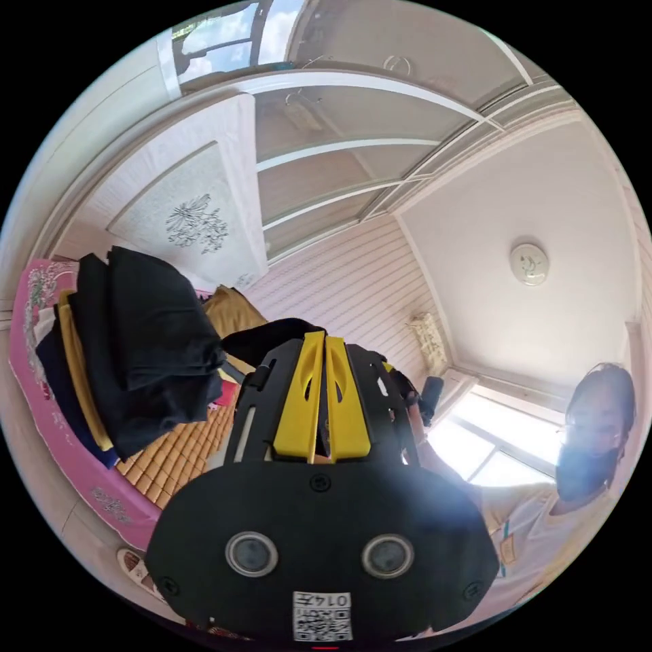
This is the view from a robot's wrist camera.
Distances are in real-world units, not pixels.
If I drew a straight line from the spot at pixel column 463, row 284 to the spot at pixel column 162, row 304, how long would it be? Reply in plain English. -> Approximately 3.75 metres.
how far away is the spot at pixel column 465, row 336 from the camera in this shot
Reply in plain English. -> The camera is 3.27 metres from the spot at pixel column 465, row 336.
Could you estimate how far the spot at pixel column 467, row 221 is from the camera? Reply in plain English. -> 2.09 metres.
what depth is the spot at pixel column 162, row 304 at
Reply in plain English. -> Roughly 0.34 metres from the viewpoint.
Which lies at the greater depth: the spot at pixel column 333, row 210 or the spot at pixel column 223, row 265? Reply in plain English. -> The more distant is the spot at pixel column 333, row 210.
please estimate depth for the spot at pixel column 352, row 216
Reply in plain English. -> It's roughly 2.94 metres from the lens.
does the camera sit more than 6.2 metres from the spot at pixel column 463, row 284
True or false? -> false
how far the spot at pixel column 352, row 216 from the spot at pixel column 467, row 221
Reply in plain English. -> 1.89 metres or so.
